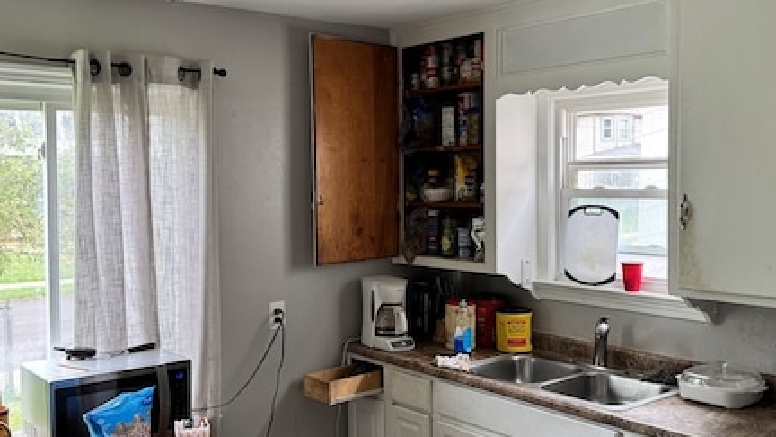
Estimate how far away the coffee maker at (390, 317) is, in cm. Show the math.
Edges: (387, 275), (387, 350)
Actual size: about 34.1 cm
Apparent size = 350 - 275 = 75 px
Focal length: about 790 px
Depth = focal length * actual size / apparent size = 790 * 34.1 / 75 = 359.2 cm
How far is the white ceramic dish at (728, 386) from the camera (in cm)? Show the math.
Edges: (677, 375), (765, 393)
Actual size: about 30.1 cm
Apparent size = sqrt((765 - 677)^2 + (393 - 375)^2) = 90 px
Depth = focal length * actual size / apparent size = 790 * 30.1 / 90 = 264.2 cm
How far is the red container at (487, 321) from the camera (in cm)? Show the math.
Edges: (489, 294), (489, 349)
Actual size: about 24.7 cm
Apparent size = 349 - 294 = 55 px
Depth = focal length * actual size / apparent size = 790 * 24.7 / 55 = 354.8 cm
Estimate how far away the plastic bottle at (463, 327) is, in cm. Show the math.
Edges: (463, 298), (463, 354)
Actual size: about 24.3 cm
Apparent size = 354 - 298 = 56 px
Depth = focal length * actual size / apparent size = 790 * 24.3 / 56 = 342.8 cm
